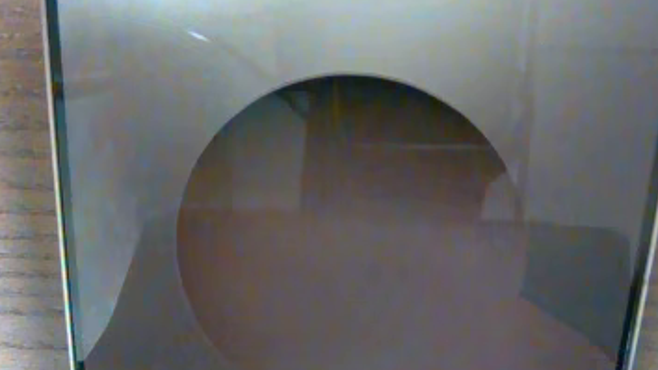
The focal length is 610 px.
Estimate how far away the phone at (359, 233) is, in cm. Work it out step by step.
Real size ≈ 8.4 cm
Edge pixels: (62, 233), (655, 233)
Apparent size = 655 - 62 = 593 px
Distance from the camera = focal length × real size / apparent size = 610 × 8.4 / 593 = 8.6 cm
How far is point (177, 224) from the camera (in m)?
0.087
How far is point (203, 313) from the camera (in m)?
0.090
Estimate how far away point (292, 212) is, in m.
0.086
